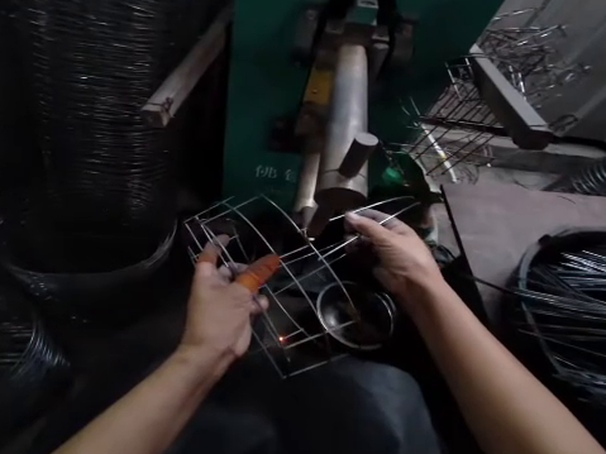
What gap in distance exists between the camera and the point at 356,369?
545mm

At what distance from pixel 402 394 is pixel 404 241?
0.25 meters

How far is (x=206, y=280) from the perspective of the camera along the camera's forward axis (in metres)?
0.39

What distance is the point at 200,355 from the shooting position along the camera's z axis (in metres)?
0.35

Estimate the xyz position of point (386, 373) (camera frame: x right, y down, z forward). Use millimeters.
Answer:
(95, 213, 551)

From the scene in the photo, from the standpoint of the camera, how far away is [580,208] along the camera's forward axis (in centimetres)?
85.5

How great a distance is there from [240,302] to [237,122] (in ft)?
1.61

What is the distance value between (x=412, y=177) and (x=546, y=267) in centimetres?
39.9

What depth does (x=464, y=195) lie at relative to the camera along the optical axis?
0.84 metres

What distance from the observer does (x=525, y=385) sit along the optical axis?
360 millimetres

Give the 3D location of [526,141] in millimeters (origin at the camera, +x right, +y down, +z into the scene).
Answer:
(229, -117, 406)

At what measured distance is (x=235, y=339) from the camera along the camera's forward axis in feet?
1.21

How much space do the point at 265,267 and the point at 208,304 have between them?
62mm

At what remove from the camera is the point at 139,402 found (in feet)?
1.10

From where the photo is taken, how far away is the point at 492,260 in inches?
28.68

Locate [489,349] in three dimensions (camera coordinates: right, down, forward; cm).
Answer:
(14.6, 12.1, 37.3)
